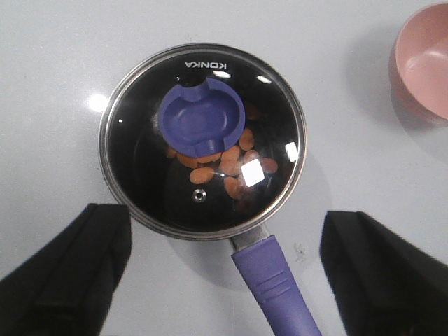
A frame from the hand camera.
Prompt: Relative to the pink bowl at (x=418, y=57), tell me if the lid at (x=203, y=136) is right or left in the image.
Response: left

Prompt: Should the lid at (x=203, y=136) go down or up in the frame in order to reach the pink bowl at (x=418, y=57)?
Response: up

Prompt: At a 70 millimetres opening, is the lid at (x=203, y=136) narrow enough for the gripper fingers?
Response: no

Prompt: Answer farther or closer: relative to the camera, which way must the pink bowl at (x=418, y=57) move to reach the lid at (x=203, y=136)?
Response: closer

